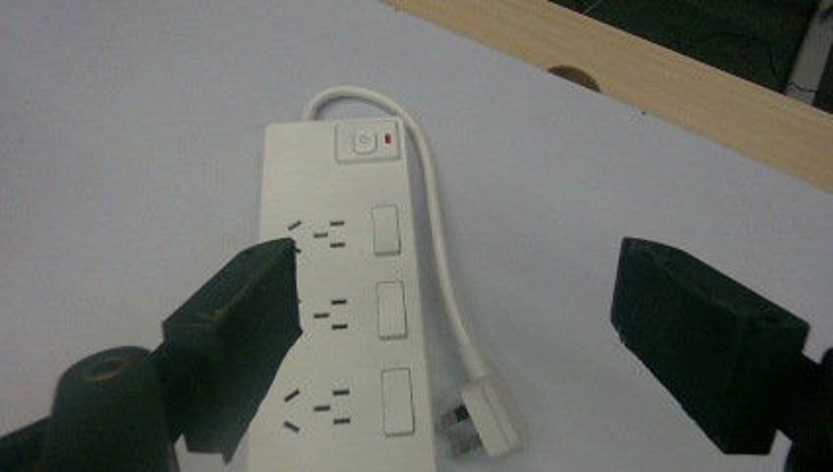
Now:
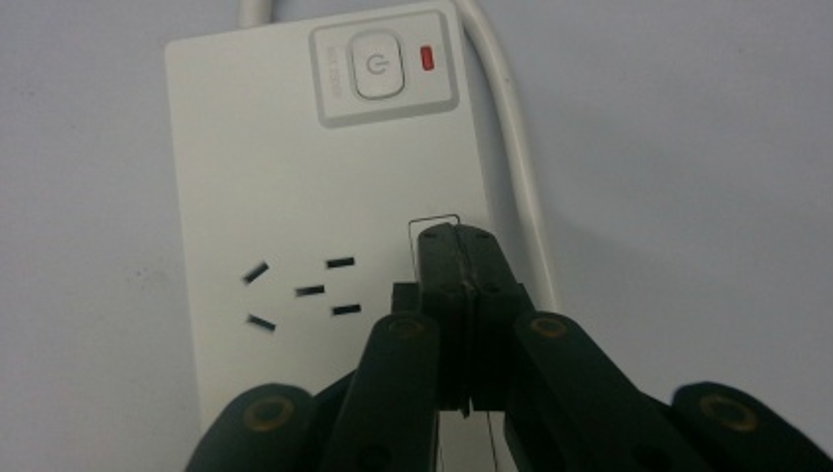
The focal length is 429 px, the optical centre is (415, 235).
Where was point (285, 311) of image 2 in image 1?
[307, 244]
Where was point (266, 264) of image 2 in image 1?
[300, 221]
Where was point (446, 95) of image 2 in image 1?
[395, 154]
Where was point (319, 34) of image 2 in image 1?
[339, 126]
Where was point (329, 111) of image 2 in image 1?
[340, 157]
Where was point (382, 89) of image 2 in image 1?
[365, 149]
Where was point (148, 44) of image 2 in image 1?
[247, 128]
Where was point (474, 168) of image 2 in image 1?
[405, 186]
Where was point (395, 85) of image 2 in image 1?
[372, 148]
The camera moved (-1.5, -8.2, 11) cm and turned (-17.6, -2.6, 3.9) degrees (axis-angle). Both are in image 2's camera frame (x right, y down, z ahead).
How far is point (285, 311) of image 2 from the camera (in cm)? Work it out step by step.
Same point in image 1: (307, 244)
Lens distortion: small
With the camera's turn undone = (307, 244) rotated by (17.6, 2.6, -3.9) degrees = (320, 117)
Parallax in y = 117 - 311 = -194 px
Pixels from centre = 117 - 235 = -118 px
Depth = (focal length * move down - pixels from centre * move ahead) / parallax = (429 * (-8.2) - (-118) * 11) / (-194) = (-3517.8 - (-1298)) / (-194) = -2219.8 / (-194) = 11.4 cm
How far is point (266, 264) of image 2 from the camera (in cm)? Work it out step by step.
Same point in image 1: (300, 221)
Lens distortion: small
With the camera's turn undone = (300, 221) rotated by (17.6, 2.6, -3.9) degrees = (310, 92)
Parallax in y = 92 - 264 = -172 px
Pixels from centre = 92 - 235 = -143 px
Depth = (focal length * move down - pixels from centre * move ahead) / parallax = (429 * (-8.2) - (-143) * 11) / (-172) = (-3517.8 - (-1573)) / (-172) = -1944.8 / (-172) = 11.3 cm
